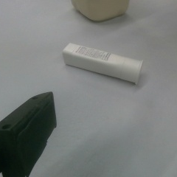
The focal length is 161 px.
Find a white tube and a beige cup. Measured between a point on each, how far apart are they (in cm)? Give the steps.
White tube: pixel (102, 62), depth ≈ 17.0 cm
Beige cup: pixel (99, 9), depth ≈ 23.8 cm
Difference across the image ≈ 9.1 cm
Depth difference = 23.8 − 17.0 = 6.8 cm
Total distance = √(difference across the image² + depth difference²) = √(9.1² + 6.8²) = 11.4 cm
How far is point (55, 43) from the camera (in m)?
0.21
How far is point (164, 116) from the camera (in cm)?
15.6
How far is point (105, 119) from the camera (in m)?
0.15
